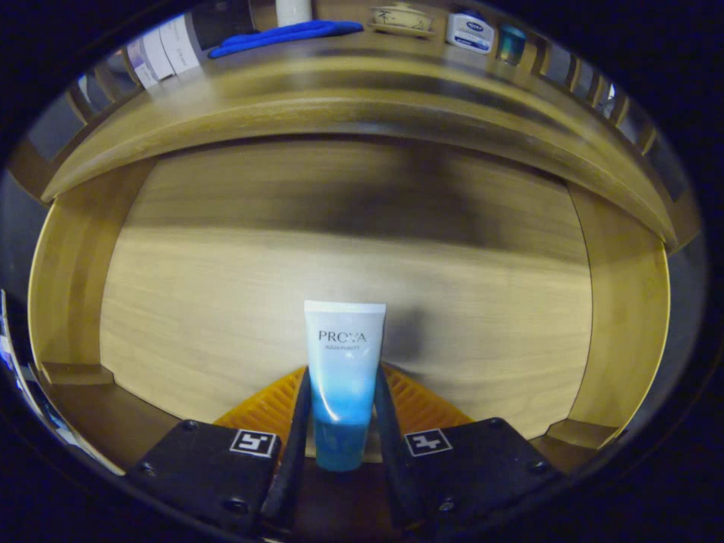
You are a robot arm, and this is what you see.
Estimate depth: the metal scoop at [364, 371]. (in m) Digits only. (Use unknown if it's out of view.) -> unknown
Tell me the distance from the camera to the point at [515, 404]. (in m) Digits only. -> 0.135
